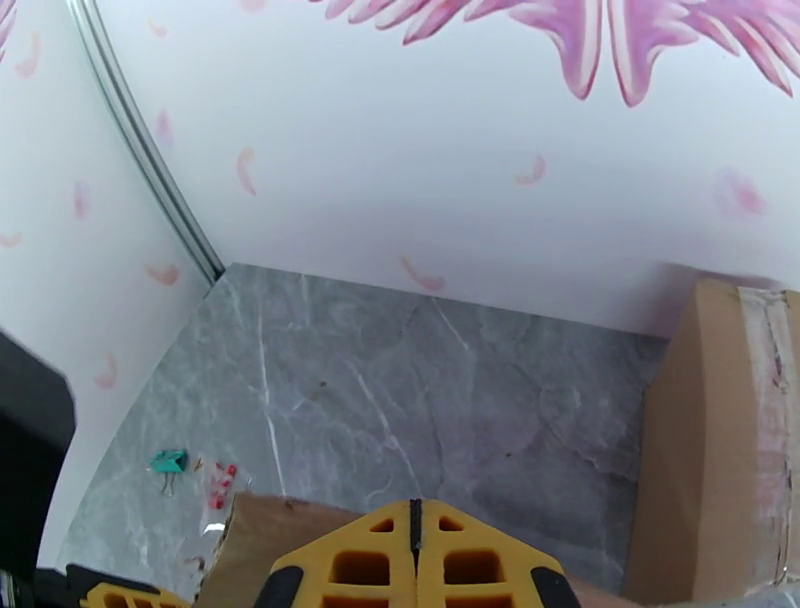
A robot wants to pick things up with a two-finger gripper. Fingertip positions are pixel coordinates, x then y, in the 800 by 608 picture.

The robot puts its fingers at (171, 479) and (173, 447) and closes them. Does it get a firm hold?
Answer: Yes

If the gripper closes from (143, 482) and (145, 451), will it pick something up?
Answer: No

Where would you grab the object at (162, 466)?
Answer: [[161, 485], [170, 440]]

